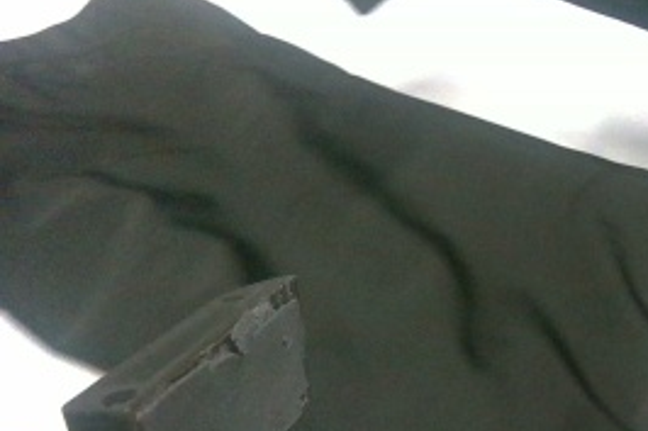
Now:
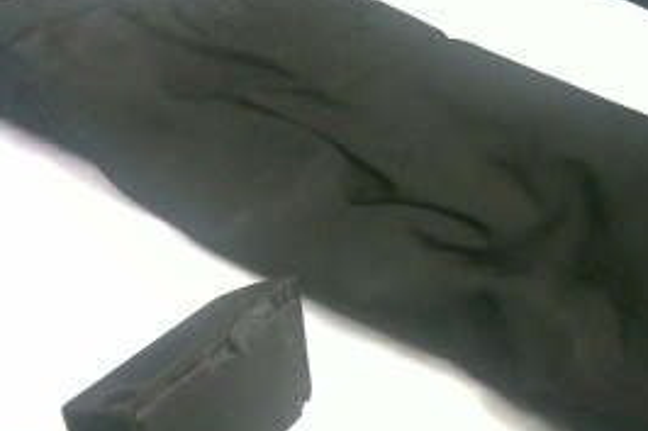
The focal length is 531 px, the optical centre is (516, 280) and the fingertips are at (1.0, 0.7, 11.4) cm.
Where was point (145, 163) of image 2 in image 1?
out of view
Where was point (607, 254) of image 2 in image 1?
[494, 325]
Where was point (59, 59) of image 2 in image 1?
out of view
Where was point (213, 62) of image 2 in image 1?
[72, 135]
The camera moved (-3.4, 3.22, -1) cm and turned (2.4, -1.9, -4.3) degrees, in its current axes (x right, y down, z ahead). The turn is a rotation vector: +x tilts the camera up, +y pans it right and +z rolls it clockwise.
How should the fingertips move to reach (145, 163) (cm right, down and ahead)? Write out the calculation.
In image 1: out of view, so can't triangulate
Depth ≈ 18.5 cm
Right of the camera ≈ -13.1 cm
Down from the camera ≈ -4.1 cm
Offset = (right, down, depth) - fingertips = (-13.1, -4.1, 18.5) - (1.0, 0.7, 11.4) = (-14.1, -4.8, 7.1) cm
Between the fingers? no
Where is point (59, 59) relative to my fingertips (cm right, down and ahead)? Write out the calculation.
In image 1: out of view, so can't triangulate
Depth ≈ 19.3 cm
Right of the camera ≈ -16.8 cm
Down from the camera ≈ -8.1 cm
Offset = (right, down, depth) - fingertips = (-16.8, -8.1, 19.3) - (1.0, 0.7, 11.4) = (-17.8, -8.8, 7.9) cm
Between the fingers? no
